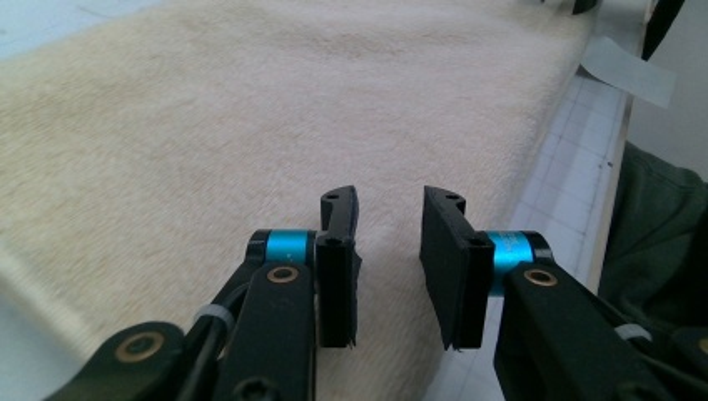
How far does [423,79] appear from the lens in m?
0.202

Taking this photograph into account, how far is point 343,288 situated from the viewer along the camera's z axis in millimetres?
75

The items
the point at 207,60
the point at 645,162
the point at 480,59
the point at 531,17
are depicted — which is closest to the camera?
the point at 207,60

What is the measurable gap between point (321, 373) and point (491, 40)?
0.231 meters

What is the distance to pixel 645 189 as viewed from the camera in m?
0.291

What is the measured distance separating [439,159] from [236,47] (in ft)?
0.419

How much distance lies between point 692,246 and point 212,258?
32.1 cm

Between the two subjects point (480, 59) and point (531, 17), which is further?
point (531, 17)

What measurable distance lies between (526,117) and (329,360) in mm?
160

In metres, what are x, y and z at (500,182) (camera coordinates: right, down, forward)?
(0.063, -0.008, 0.157)

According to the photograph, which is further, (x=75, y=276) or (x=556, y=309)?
(x=75, y=276)

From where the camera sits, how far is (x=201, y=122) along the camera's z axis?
163 millimetres

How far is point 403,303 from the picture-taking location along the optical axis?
10.2 centimetres

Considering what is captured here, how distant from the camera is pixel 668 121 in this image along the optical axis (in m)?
1.057

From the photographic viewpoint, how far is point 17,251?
9.8cm

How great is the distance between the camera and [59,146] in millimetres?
137

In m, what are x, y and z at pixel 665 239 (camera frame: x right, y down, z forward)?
(0.231, 0.029, 0.267)

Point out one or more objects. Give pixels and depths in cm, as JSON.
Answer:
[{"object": "towel", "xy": [251, 101], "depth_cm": 17.5}]
